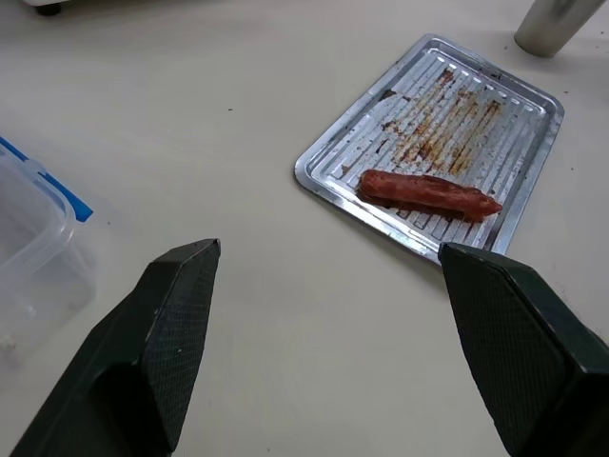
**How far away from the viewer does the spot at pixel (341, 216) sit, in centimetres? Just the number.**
22.6

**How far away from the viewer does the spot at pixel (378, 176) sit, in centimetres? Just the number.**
23.9

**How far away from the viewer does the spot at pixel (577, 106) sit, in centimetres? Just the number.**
32.7

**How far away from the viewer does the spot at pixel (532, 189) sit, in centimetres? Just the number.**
25.9

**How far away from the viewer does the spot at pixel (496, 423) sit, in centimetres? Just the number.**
7.2

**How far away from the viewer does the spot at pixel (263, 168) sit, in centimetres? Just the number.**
23.9

